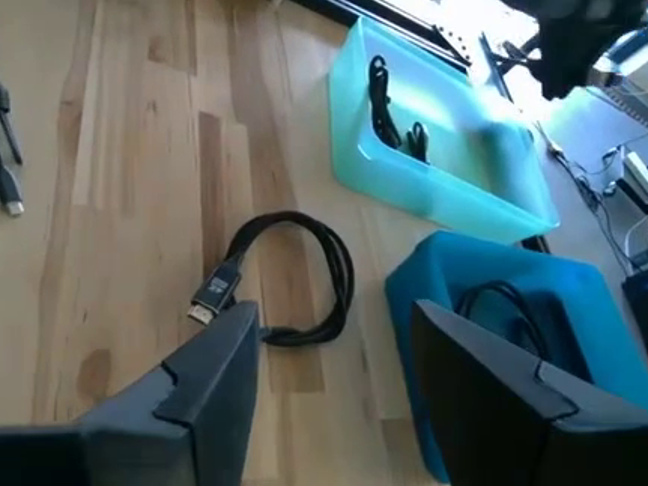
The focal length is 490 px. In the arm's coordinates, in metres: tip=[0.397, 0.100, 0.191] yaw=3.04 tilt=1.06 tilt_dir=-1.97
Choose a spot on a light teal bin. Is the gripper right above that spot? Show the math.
Light teal bin: at (477, 190)
Where the gripper would land: (135, 469)
Offset right in the image: about 0.257 m
Offset up in the image: about 0.253 m
Image right, in the arm's axes = (cos(yaw), sin(yaw)) = (cos(3.04), sin(3.04)) = (-0.995, 0.101)
Image up, in the arm's axes = (-sin(yaw), cos(yaw)) = (-0.101, -0.995)
Move = offset right * image right + offset up * image up = 0.257 * (-0.995, 0.101) + 0.253 * (-0.101, -0.995) = (-0.281, -0.226) m
New position = tip + move = (0.397, 0.100) + (-0.281, -0.226) = (0.116, -0.126) m
Length of the move = sqrt((-0.281)^2 + (-0.226)^2) = 0.361 m
Lined up (within 0.02 m)? 0.361 >= 0.02, so no
